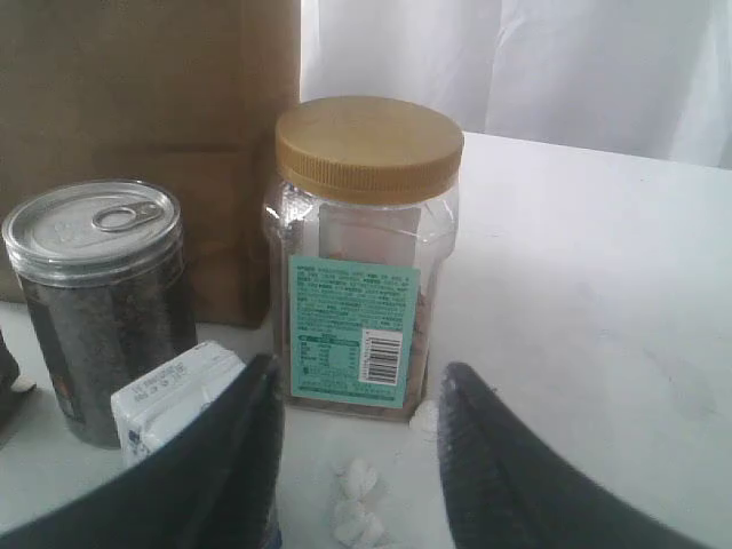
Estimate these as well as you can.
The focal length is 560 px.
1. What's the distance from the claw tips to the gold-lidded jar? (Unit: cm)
14.3 cm
